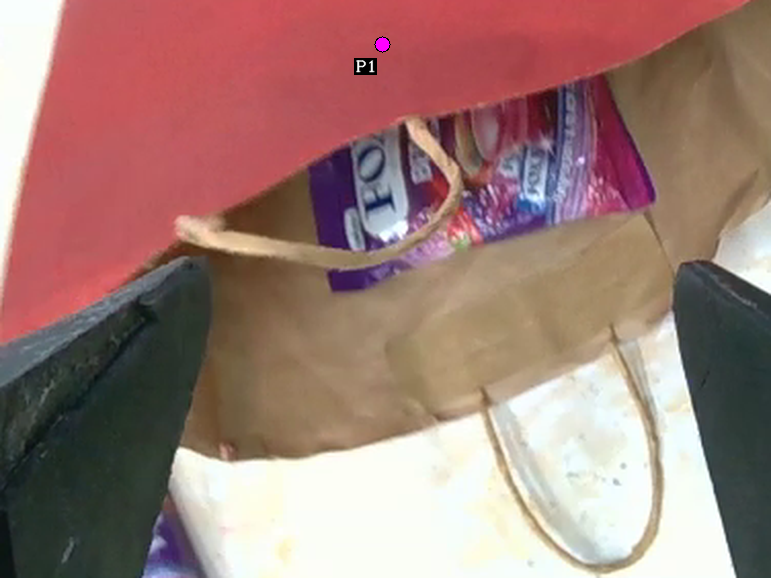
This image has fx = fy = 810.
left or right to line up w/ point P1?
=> left
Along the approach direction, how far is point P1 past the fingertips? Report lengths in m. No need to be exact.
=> 0.15
